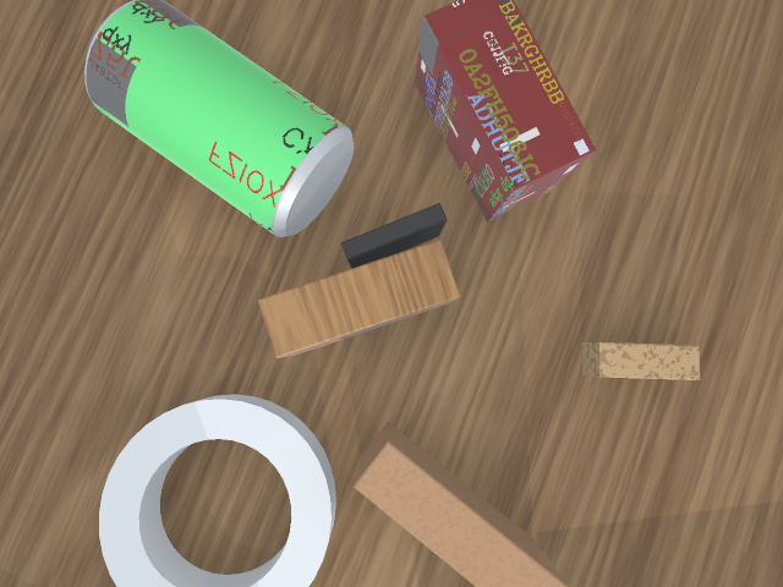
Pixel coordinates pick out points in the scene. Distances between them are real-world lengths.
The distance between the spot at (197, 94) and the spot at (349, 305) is 11.8 cm.
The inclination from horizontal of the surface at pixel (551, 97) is 0°.
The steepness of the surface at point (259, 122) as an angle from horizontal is 5°.
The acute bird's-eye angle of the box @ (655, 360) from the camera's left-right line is 2°.
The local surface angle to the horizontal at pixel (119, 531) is 0°.
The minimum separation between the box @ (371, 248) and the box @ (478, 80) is 2.8 cm.
